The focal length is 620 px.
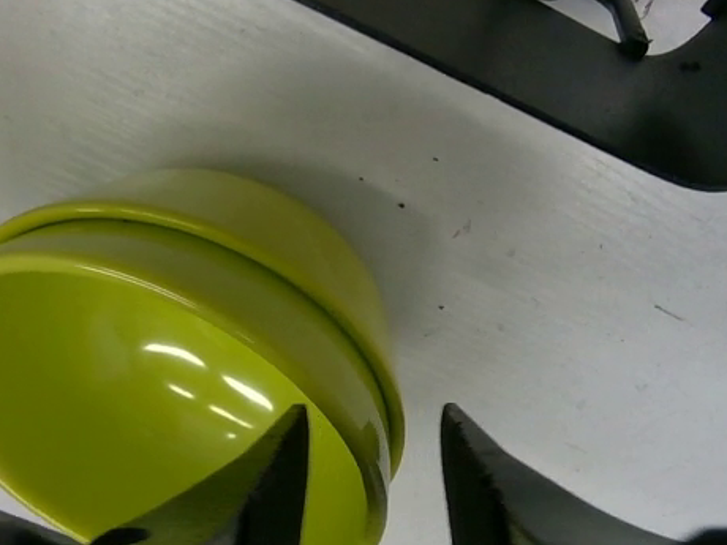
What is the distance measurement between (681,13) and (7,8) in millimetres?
152

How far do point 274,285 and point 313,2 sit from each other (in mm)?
62

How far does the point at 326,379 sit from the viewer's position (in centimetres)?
11.3

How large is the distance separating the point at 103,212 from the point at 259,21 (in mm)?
57

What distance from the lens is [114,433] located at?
0.594ft

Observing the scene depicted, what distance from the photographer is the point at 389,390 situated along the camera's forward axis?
0.137 metres

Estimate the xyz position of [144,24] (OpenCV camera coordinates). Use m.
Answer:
(-0.051, -0.058, 0.151)

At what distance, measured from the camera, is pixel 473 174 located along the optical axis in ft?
0.516

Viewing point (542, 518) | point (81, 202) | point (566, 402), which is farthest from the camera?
point (566, 402)

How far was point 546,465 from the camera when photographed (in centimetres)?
21.7

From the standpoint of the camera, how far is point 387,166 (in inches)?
6.30

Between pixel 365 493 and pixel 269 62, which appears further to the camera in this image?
pixel 269 62

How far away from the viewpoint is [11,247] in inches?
4.50

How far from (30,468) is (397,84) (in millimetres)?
139

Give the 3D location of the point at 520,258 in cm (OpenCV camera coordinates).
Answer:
(4.3, -0.4, 16.9)

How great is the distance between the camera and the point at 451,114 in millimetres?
149

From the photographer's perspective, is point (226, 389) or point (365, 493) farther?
point (226, 389)

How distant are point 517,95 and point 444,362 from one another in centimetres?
13.6

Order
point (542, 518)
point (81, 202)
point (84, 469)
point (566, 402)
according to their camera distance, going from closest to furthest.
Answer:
point (542, 518) < point (81, 202) < point (84, 469) < point (566, 402)

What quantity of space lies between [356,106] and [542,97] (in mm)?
86

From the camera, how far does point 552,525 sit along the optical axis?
7.3cm

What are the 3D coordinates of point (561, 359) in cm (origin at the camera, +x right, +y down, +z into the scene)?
(6.1, 2.7, 18.7)

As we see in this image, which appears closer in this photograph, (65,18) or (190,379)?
(65,18)
